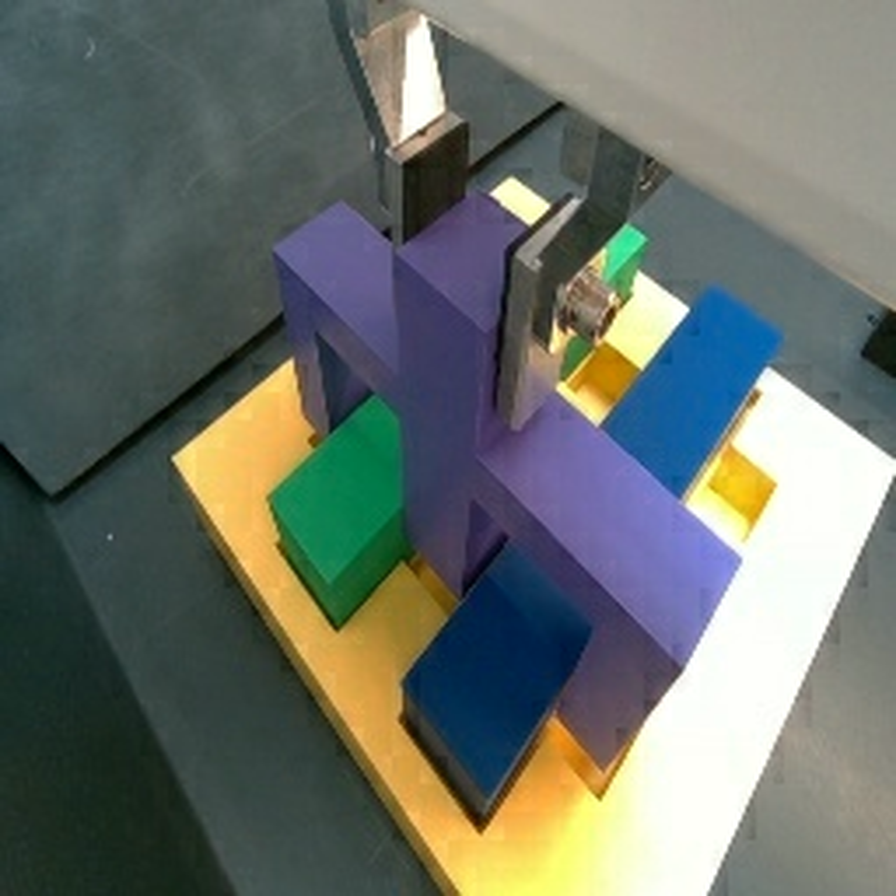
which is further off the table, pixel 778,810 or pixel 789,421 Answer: Pixel 789,421.
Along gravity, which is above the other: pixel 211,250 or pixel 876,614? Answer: Pixel 211,250.
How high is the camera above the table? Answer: 24.9 cm.
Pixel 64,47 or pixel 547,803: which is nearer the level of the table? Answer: Pixel 547,803.
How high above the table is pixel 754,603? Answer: 5.2 cm.
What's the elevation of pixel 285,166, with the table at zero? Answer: 5.3 cm.
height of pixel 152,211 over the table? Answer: 6.3 cm.
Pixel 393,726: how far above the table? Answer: 5.3 cm.
